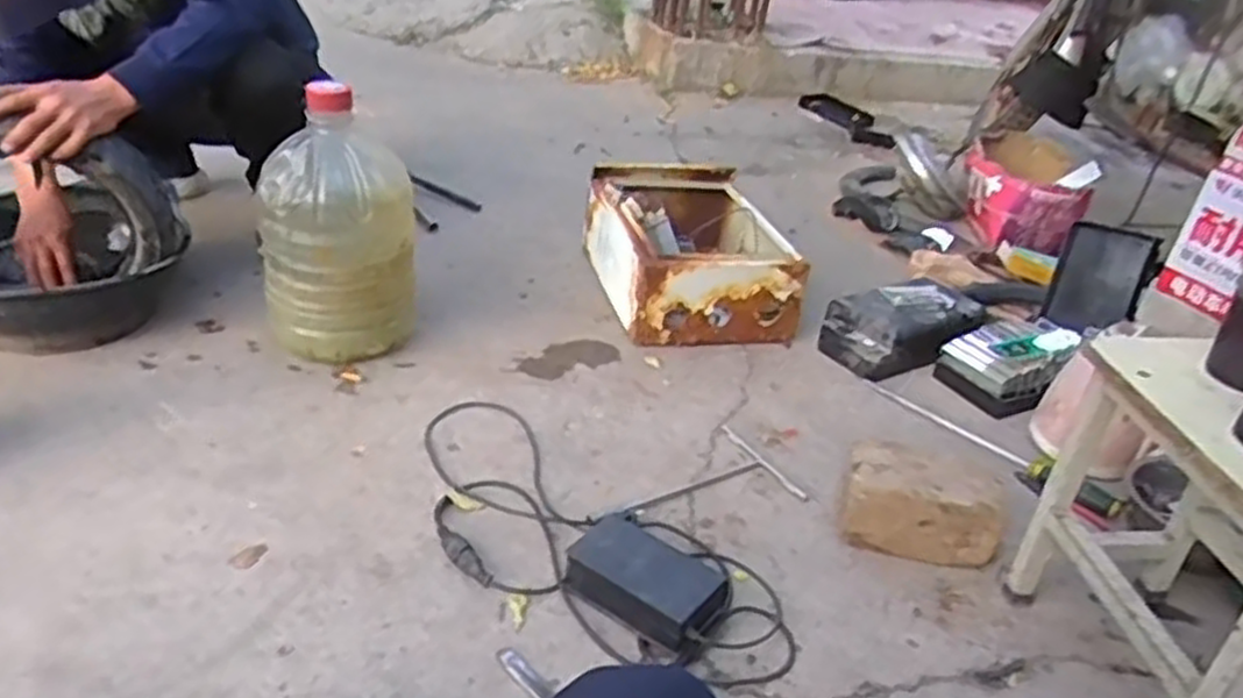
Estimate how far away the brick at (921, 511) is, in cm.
115.8
